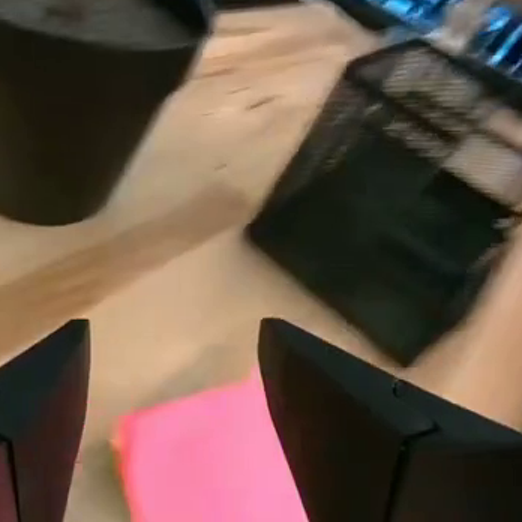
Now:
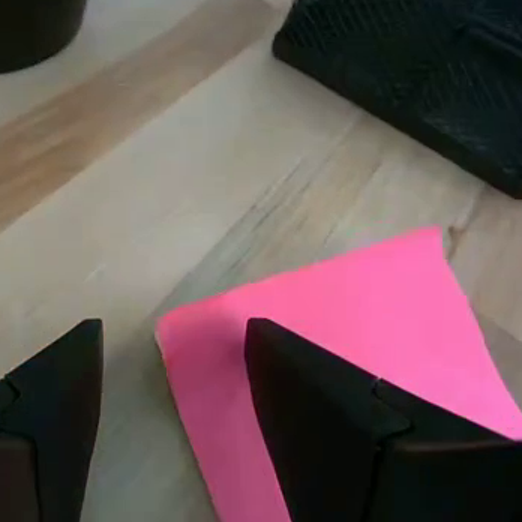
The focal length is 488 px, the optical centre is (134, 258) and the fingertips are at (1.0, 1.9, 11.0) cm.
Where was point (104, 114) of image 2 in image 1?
[116, 266]
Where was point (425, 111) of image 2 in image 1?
[348, 294]
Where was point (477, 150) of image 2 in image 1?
[380, 326]
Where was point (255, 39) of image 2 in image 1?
[231, 225]
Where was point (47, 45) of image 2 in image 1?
[84, 209]
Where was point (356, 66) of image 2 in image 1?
[301, 255]
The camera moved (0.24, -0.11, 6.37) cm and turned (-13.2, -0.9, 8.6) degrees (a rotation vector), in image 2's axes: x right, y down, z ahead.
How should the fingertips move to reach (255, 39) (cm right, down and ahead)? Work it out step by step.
In image 1: (231, 225)
Lens distortion: small
Corrected for the turn = (231, 225) rotated by (13.2, 0.9, -8.6) degrees = (229, 92)
Parallax in y = 92 - 39 = 53 px
Pixels from centre = 92 - 258 = -166 px
Depth = (focal length * move down - pixels from centre * move ahead) / parallax = (488 * (-0.11) - (-166) * 6.37) / 53 = (-53.68 - (-1057.42)) / 53 = 1003.74 / 53 = 18.9 cm
Right of the camera = (x - centre x) * depth / focal length = (255 - 134) * 18.9 / 488 = 4.7 cm
Down from the camera = (y - centre y) * depth / focal length = (39 - 258) * 18.9 / 488 = -8.5 cm
From the fingertips = (right, down, depth) - fingertips = (4.7, -8.5, 18.9) - (1.0, 1.9, 11.0) = (3.7, -10.4, 7.9) cm
If I closed now, would that point be between the fingertips? no
